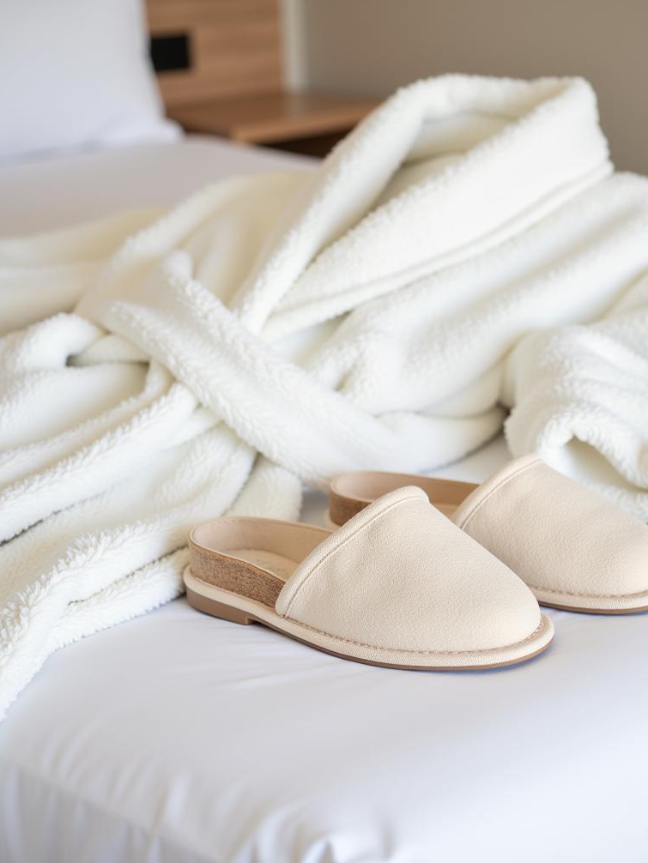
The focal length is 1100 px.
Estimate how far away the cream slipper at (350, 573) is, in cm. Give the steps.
Edges: (185, 596), (536, 598)
Physical size across the line of sight ~ 23.9 cm
Size in pixels = sqrt((536 - 185)**2 + (598 - 596)**2) = 351 px
Depth = focal length * physical size / size in pixels = 1100 * 23.9 / 351 = 74.9 cm
